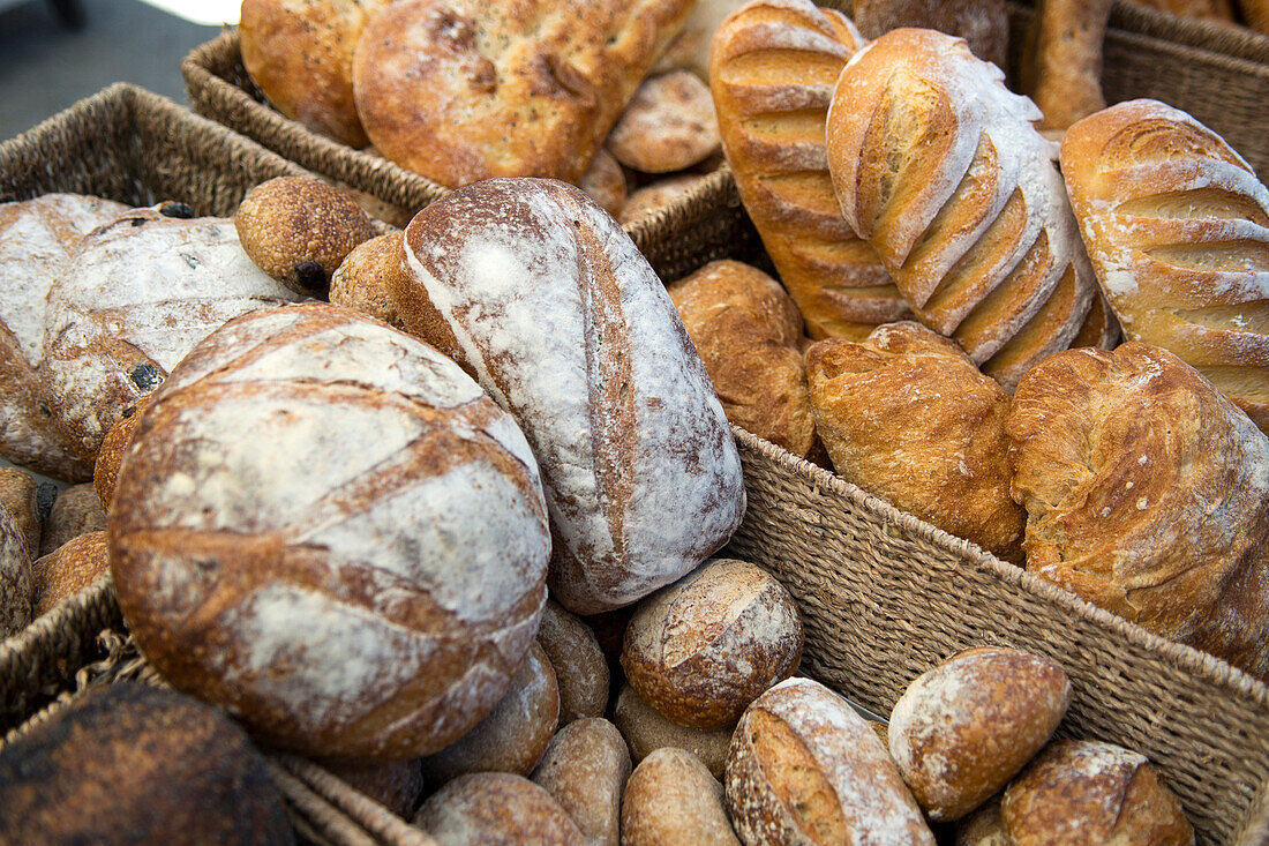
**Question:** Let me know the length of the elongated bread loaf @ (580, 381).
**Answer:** 26.7 centimetres

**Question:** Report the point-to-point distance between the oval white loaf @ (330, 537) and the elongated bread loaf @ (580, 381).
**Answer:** 19.1 centimetres

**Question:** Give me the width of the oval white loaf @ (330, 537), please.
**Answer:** 22.5 centimetres

